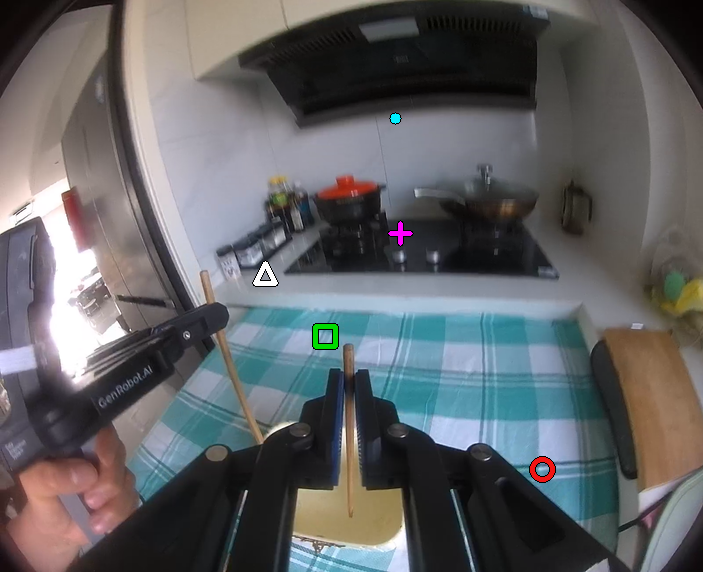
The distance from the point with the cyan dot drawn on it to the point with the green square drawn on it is 82.0 cm.
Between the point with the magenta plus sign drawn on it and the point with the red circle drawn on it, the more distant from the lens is the point with the magenta plus sign drawn on it.
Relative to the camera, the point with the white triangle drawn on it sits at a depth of 80.6 cm.
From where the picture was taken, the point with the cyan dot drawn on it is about 81.4 cm away.
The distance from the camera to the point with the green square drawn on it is 59.0 cm.
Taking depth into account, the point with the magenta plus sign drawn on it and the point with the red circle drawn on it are 78.1 cm apart.
